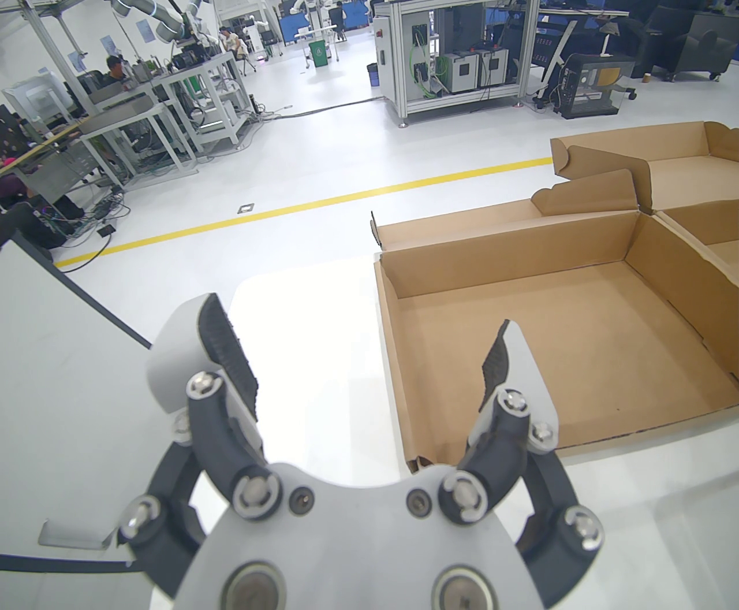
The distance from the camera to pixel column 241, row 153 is 119.5 inches.
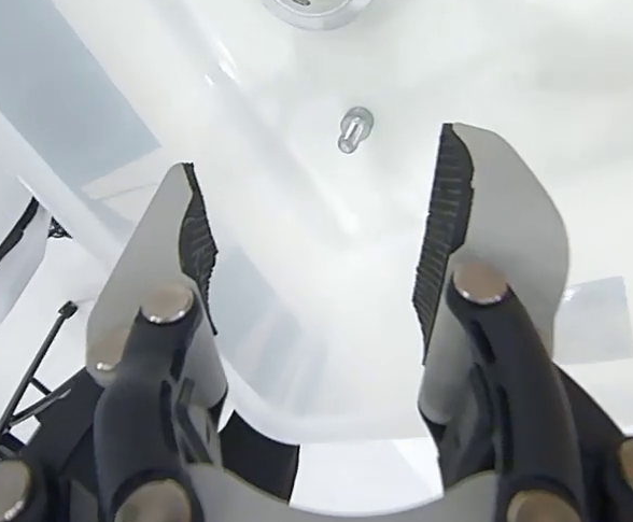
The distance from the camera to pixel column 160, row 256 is 4.0 inches.
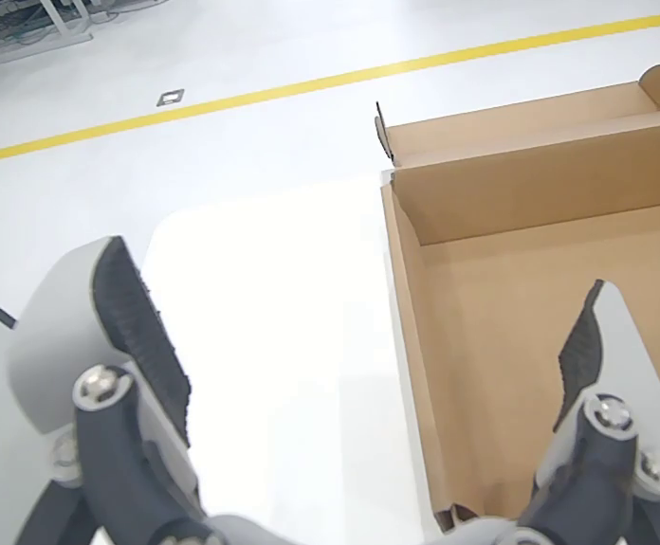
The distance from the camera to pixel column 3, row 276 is 64.4 inches.
